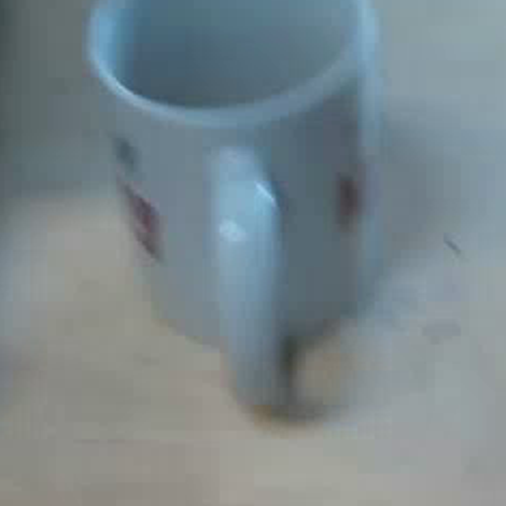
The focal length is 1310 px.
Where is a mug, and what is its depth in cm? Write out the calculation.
Location: (244, 153)
Edge pixels: (117, 179), (371, 179)
Size in the image = 371 - 117 = 254 px
Real size ≈ 7.7 cm
Distance = focal length · real size / size in the image = 1310 · 7.7 / 254 = 39.7 cm
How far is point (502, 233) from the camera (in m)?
0.446
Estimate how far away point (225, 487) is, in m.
0.397
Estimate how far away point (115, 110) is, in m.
0.378
